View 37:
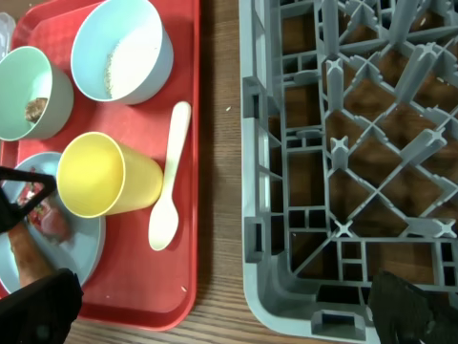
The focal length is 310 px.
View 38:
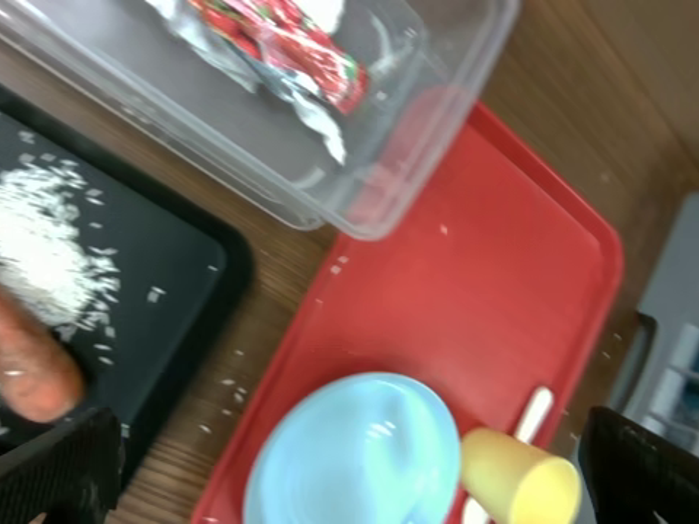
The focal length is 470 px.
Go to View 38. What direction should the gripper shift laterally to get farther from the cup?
left

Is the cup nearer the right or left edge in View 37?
left

